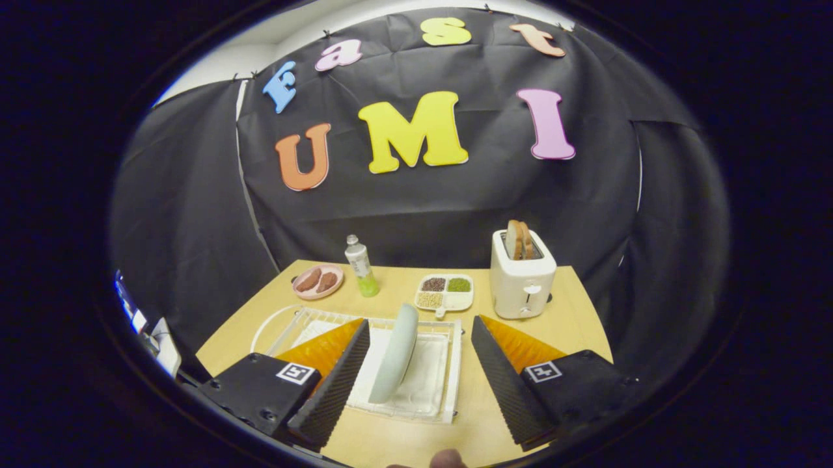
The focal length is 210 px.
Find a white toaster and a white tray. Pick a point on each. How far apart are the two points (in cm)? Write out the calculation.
White toaster: pixel (522, 274), depth ≈ 39.1 cm
White tray: pixel (445, 292), depth ≈ 59.0 cm
Difference in the image plane ≈ 16.6 cm
Depth difference = 59.0 - 39.1 = 19.9 cm
Distance = √(difference in the image plane² + depth difference²) = √(16.6² + 19.9²) = 25.9 cm
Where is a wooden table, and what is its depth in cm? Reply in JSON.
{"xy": [579, 318], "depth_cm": 39.1}
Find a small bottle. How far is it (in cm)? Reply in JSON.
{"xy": [361, 266], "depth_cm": 57.2}
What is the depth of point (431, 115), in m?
0.581
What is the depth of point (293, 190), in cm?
76.8
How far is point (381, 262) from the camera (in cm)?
86.4
